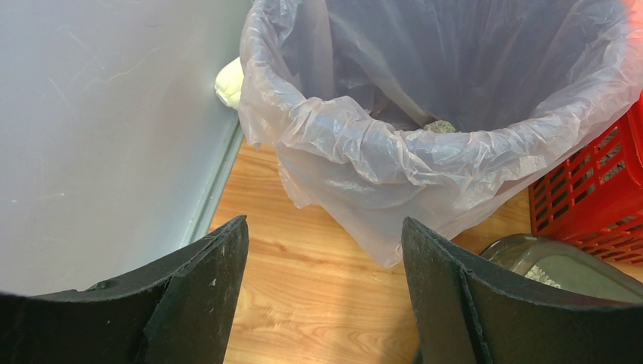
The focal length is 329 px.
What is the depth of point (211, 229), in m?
0.47
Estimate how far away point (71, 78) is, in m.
0.31
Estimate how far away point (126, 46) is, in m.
0.36
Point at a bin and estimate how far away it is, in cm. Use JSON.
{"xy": [395, 144], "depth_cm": 16.4}
